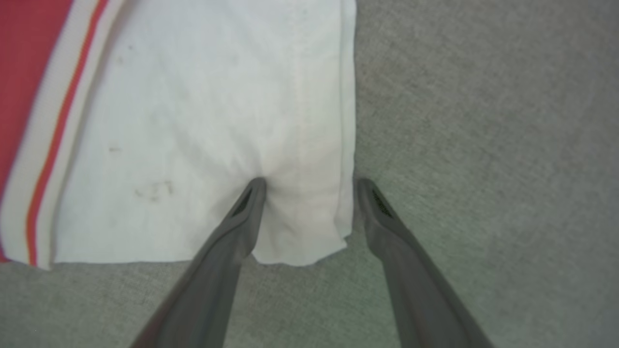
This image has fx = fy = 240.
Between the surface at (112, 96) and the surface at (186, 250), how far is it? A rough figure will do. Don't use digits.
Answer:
eight centimetres
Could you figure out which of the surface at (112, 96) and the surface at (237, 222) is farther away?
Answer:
the surface at (112, 96)
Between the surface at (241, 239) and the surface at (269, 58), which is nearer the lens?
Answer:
the surface at (241, 239)
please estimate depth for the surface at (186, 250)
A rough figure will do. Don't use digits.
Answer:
eleven centimetres
